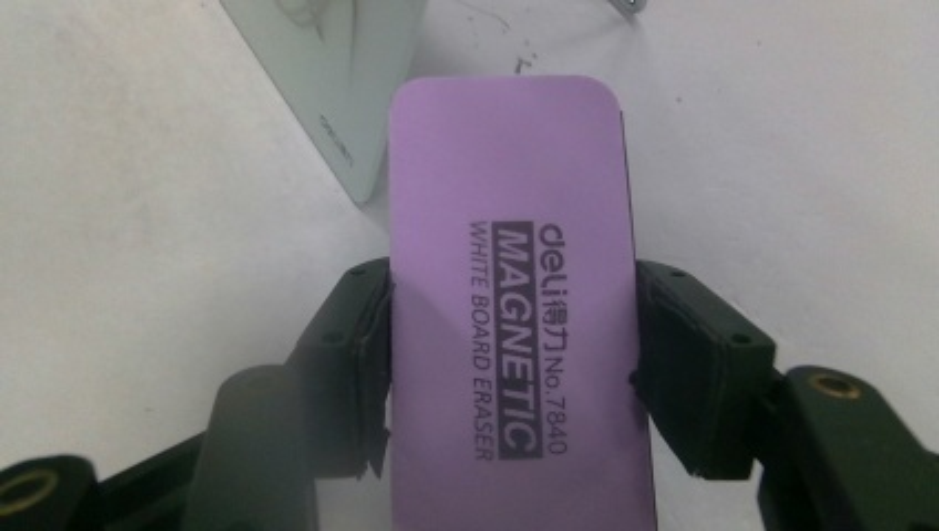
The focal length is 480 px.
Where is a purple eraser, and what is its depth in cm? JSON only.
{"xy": [519, 443], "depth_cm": 7.9}
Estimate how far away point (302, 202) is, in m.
0.167
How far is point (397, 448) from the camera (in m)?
0.081
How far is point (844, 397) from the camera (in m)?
0.060
